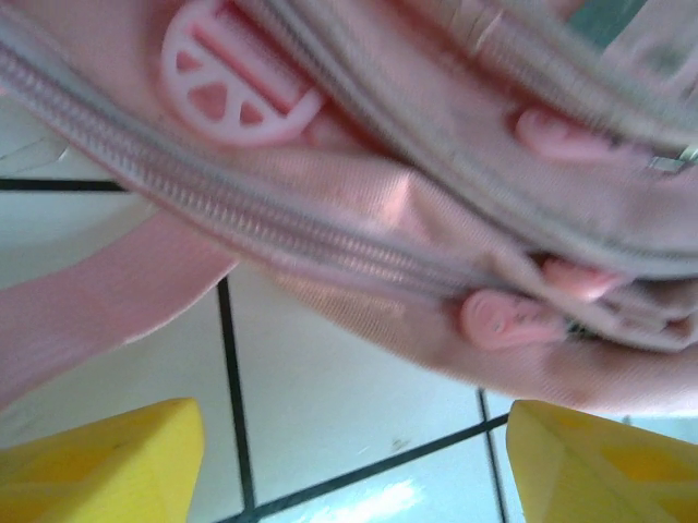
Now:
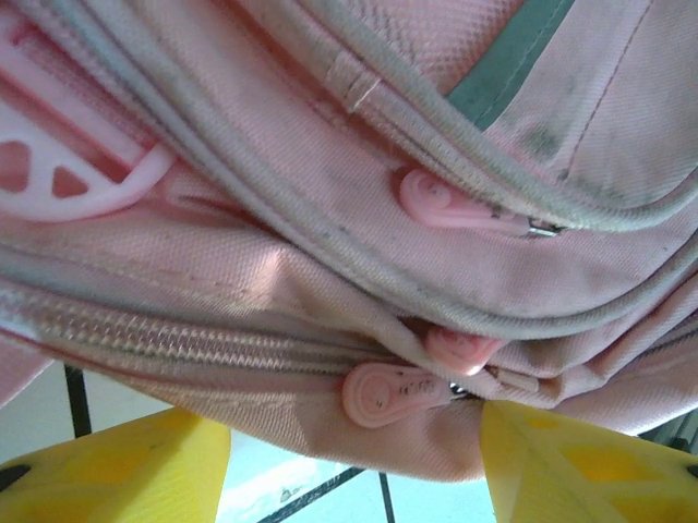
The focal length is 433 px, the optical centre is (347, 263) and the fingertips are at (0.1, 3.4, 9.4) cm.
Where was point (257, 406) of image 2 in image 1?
[385, 312]
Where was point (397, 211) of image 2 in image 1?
[514, 144]
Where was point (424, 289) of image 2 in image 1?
[543, 209]
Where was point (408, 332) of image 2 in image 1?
[525, 261]
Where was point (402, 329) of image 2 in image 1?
[519, 257]
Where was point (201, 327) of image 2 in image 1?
[343, 234]
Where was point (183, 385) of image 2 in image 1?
[327, 282]
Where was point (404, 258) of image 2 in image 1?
[522, 182]
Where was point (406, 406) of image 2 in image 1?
[520, 335]
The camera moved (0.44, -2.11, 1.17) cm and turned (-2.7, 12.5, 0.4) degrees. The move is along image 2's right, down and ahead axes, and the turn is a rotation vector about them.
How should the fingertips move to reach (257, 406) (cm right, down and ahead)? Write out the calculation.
Same point in image 1: (385, 312)
Lens distortion: small
Corrected for the turn = (385, 312) rotated by (2.7, -12.5, -0.4) degrees = (290, 292)
Disparity in y = 292 - 406 = -114 px
Pixels from centre = 292 - 263 = 29 px
Depth = (focal length * move down - pixels from centre * move ahead) / disparity = (433 * (-2.11) - 29 * 1.17) / (-114) = (-913.63 - 33.93) / (-114) = -947.56 / (-114) = 8.3 cm
Right of the camera = (x - centre x) * depth / focal length = (257 - 347) * 8.3 / 433 = -1.7 cm
Down from the camera = (y - centre y) * depth / focal length = (406 - 263) * 8.3 / 433 = 2.7 cm
From the fingertips = (right, down, depth) - fingertips = (-1.7, 2.7, 8.3) - (0.1, 3.4, 9.4) = (-1.8, -0.7, -1.1) cm
Would the fingertips close on that exact spot? maybe
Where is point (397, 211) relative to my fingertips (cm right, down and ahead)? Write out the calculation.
Same point in image 1: (514, 144)
Lens distortion: small
Corrected for the turn = (514, 144) rotated by (2.7, -12.5, -0.4) degrees = (413, 128)
Disparity in y = 128 - 211 = -83 px
Pixels from centre = 128 - 263 = -135 px
Depth = (focal length * move down - pixels from centre * move ahead) / disparity = (433 * (-2.11) - (-135) * 1.17) / (-83) = (-913.63 - (-157.95)) / (-83) = -755.68 / (-83) = 9.1 cm
Right of the camera = (x - centre x) * depth / focal length = (397 - 347) * 9.1 / 433 = 1.1 cm
Down from the camera = (y - centre y) * depth / focal length = (211 - 263) * 9.1 / 433 = -1.1 cm
From the fingertips = (right, down, depth) - fingertips = (1.1, -1.1, 9.1) - (0.1, 3.4, 9.4) = (1.0, -4.5, -0.3) cm
Would the fingertips close on that exact spot? no
